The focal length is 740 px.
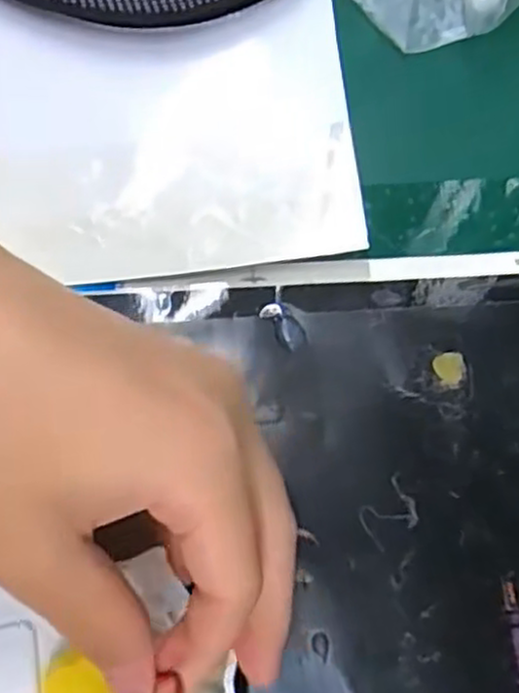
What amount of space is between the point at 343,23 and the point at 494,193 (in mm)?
103

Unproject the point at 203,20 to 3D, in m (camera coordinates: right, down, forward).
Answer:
(-0.026, -0.148, 0.315)

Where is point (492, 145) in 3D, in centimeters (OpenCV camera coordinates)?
(9.8, -8.5, 30.0)

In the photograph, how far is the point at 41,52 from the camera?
12.34 inches

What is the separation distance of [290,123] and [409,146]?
5.2 centimetres

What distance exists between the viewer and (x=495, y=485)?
11.01 inches

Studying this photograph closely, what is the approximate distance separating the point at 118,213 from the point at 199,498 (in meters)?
0.146

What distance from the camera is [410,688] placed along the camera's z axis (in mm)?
272

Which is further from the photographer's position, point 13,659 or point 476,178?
point 476,178

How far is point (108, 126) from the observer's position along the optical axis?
305mm

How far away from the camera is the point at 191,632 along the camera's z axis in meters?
0.206

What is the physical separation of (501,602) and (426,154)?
6.61 inches

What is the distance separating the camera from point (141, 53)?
0.313m

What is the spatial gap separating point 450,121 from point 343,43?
6.2 centimetres

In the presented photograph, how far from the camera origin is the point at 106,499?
0.190m

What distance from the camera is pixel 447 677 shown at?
0.890 ft

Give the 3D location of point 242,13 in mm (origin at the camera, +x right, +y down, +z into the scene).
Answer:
(-8, -152, 314)

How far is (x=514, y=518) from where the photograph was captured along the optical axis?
0.279m

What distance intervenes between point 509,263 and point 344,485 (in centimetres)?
10.8

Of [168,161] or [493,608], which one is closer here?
[493,608]
